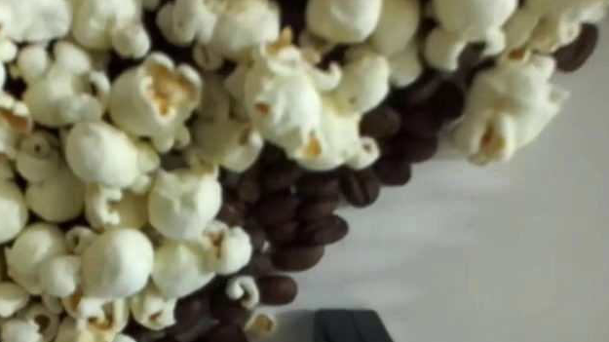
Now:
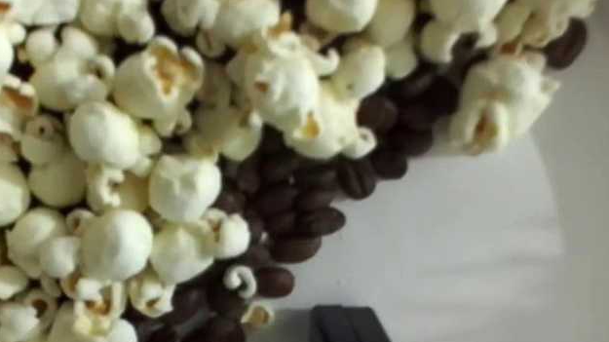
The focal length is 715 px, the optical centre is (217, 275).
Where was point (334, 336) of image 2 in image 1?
on the gripper
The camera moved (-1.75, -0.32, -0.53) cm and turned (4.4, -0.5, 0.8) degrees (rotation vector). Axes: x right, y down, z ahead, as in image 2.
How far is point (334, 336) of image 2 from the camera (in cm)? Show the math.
Match in image 1: it moves with the camera, so can't triangulate
Depth ≈ 15.1 cm
